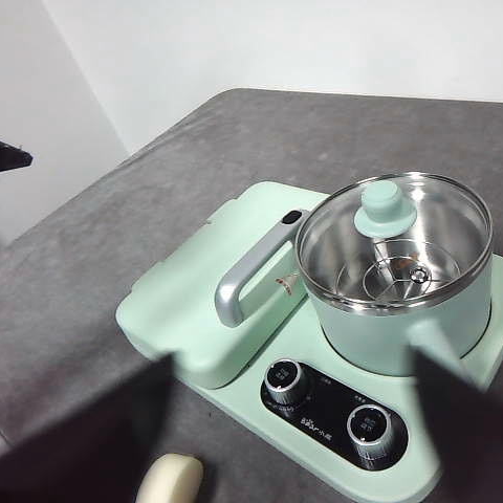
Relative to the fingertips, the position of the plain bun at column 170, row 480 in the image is lower.
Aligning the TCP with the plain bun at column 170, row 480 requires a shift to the left.
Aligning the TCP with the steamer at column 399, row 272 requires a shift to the right.
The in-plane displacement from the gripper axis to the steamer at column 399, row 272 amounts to 9.0 cm right and 8.8 cm down.
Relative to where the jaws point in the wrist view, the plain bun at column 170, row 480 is 24.9 cm down.
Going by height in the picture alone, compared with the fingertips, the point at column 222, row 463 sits lower.
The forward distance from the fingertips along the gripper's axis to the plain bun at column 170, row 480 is 19.4 cm.
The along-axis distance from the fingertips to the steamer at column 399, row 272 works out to 25.5 cm.
